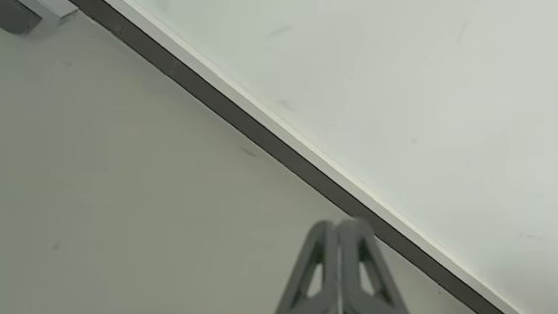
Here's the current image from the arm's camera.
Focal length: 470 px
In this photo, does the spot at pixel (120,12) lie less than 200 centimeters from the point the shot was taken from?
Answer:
Yes.
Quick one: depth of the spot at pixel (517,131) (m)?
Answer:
About 0.710 meters.
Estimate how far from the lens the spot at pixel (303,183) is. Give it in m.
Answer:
About 0.871 meters.
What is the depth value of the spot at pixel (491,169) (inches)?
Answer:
About 29.8 inches.
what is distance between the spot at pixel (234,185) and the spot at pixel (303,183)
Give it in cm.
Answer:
About 15.5 centimeters.
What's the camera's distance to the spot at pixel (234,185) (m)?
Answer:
About 0.768 meters.
